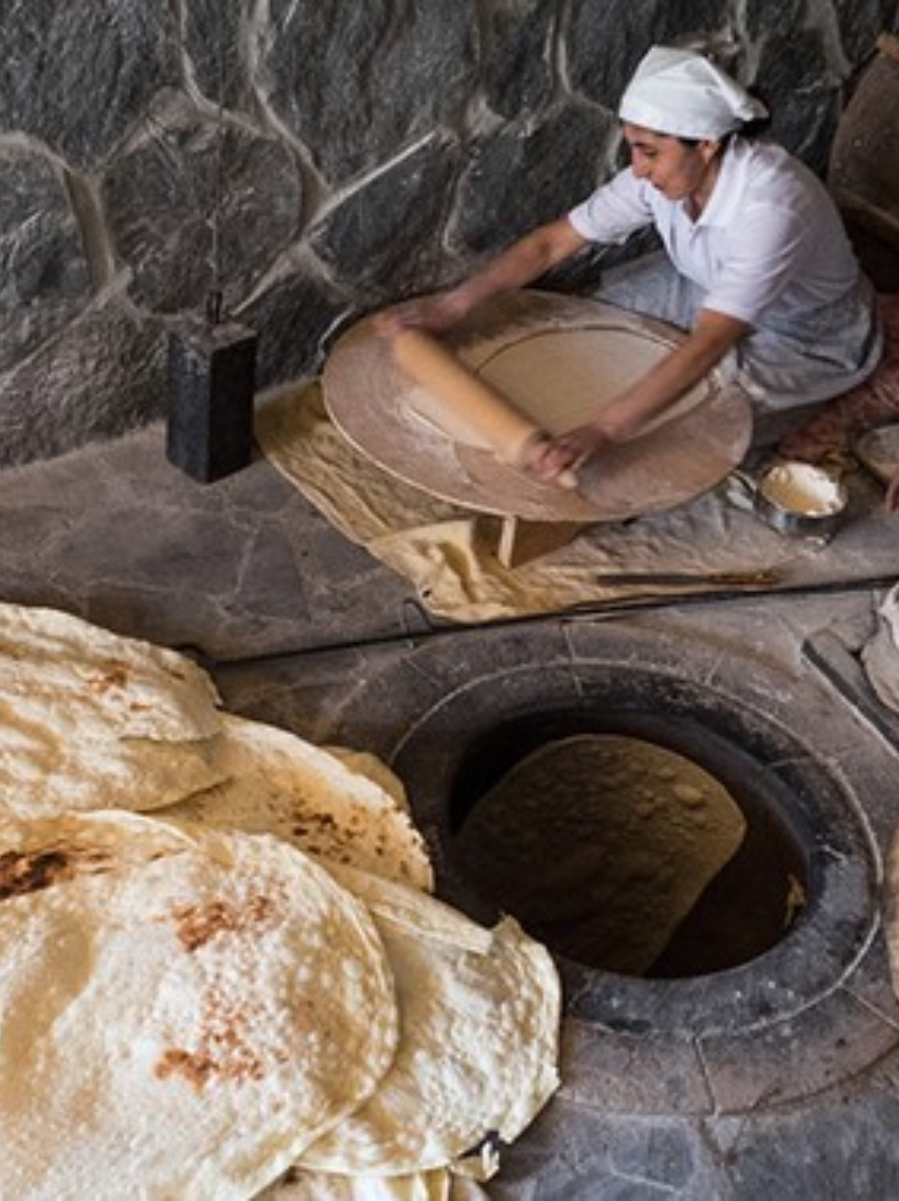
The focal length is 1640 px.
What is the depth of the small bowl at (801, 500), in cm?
445.7
